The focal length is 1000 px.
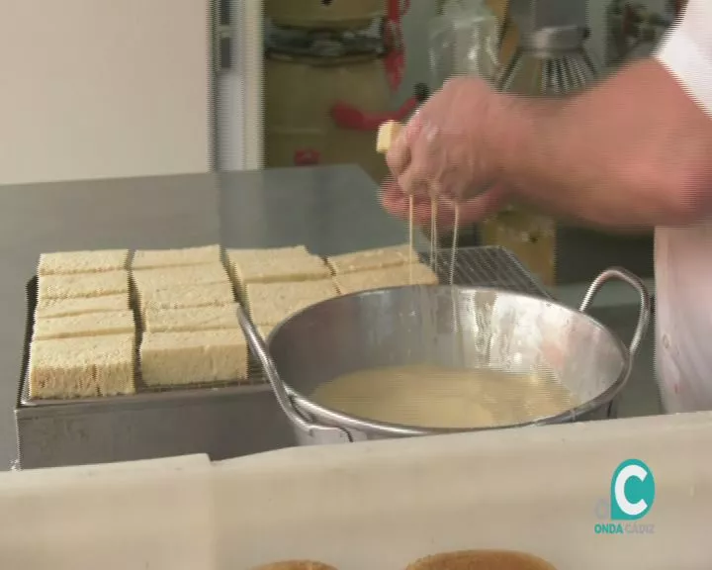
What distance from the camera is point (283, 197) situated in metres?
1.42

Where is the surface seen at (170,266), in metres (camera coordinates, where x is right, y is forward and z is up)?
(-0.20, 1.05, 0.02)

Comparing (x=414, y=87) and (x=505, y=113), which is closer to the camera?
(x=505, y=113)

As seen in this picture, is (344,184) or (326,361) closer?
(326,361)

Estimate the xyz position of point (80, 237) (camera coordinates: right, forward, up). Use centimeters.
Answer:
(-35, 125, 6)

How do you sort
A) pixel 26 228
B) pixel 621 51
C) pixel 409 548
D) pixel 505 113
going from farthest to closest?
pixel 621 51, pixel 26 228, pixel 505 113, pixel 409 548

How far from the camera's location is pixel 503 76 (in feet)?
5.85

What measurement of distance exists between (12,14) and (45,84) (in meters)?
0.13

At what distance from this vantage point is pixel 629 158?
0.64m

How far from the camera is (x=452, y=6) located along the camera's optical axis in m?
2.02

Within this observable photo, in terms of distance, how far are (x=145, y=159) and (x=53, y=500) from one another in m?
1.47

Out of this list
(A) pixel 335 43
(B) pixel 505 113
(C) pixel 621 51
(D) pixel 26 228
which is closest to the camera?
(B) pixel 505 113

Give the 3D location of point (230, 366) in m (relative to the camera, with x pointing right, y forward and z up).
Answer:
(-0.10, 0.81, -0.07)

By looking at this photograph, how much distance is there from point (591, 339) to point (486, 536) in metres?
0.23

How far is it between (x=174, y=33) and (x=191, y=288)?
0.98 metres

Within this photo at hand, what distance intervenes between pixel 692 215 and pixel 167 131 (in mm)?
1384

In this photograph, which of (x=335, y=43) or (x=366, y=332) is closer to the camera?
(x=366, y=332)

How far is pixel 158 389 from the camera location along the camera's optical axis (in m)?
0.79

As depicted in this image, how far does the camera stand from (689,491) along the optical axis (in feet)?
1.73

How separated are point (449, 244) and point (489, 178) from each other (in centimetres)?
36

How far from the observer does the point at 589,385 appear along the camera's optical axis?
0.70m

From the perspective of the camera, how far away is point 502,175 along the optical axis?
72 centimetres

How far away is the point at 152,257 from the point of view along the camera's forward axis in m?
1.08
